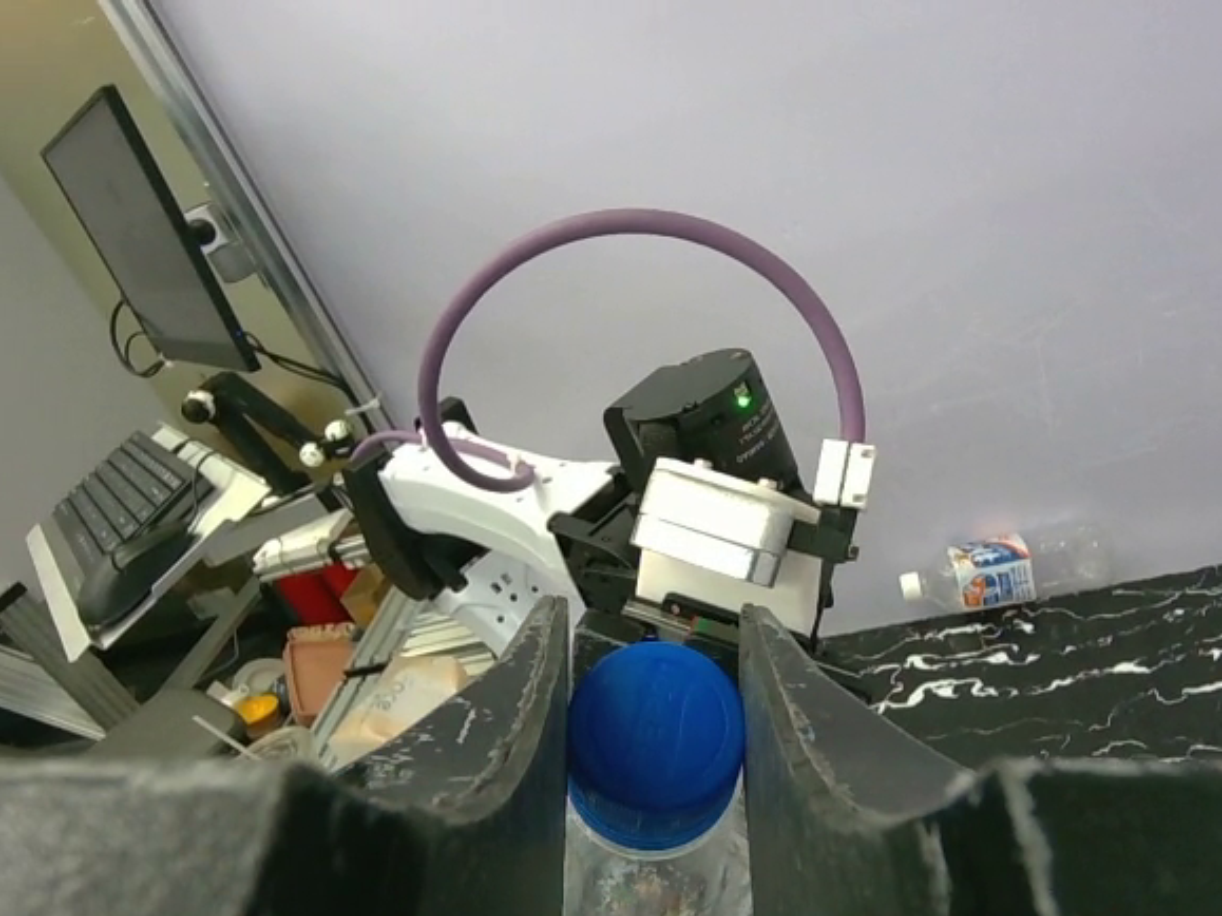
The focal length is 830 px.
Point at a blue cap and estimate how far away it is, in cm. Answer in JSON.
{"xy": [657, 712], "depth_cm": 12.9}
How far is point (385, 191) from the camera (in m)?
0.729
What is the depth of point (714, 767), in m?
0.127
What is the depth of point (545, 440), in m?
0.851
